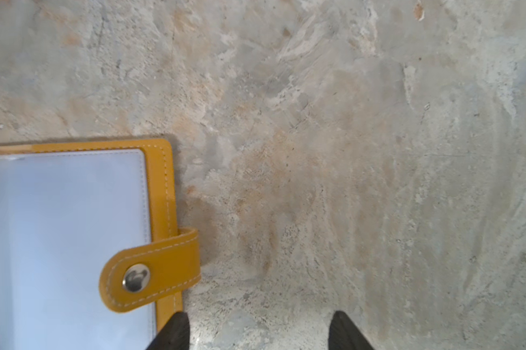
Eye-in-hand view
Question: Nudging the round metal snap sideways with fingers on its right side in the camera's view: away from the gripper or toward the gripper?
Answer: away from the gripper

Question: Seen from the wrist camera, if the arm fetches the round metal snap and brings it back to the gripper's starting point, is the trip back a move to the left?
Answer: no

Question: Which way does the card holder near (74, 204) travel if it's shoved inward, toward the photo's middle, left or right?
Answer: right

